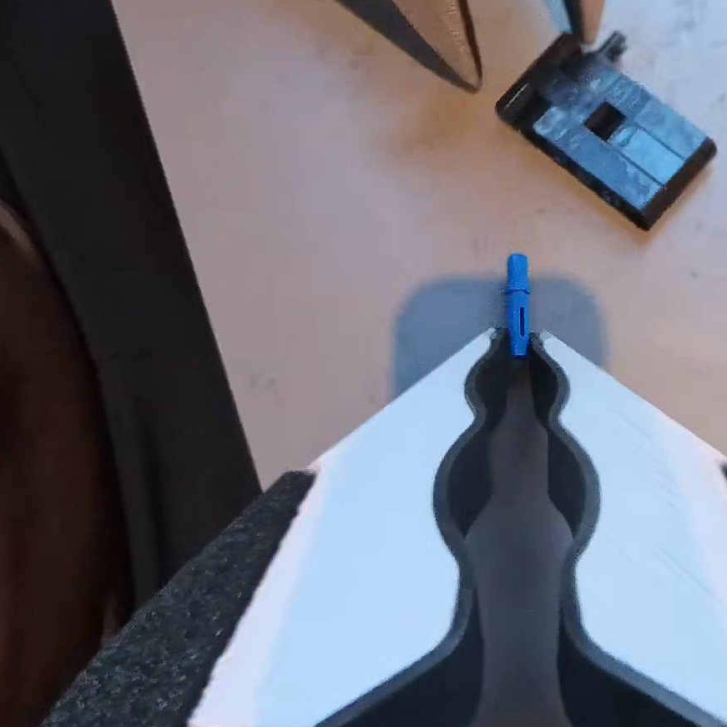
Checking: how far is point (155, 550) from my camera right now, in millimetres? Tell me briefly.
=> I'd say 260 millimeters.
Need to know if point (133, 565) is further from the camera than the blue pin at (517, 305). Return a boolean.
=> True
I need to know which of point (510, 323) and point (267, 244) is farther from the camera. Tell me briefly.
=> point (267, 244)
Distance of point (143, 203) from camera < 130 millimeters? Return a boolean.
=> False
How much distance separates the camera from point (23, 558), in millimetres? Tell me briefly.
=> I'd say 242 millimeters.
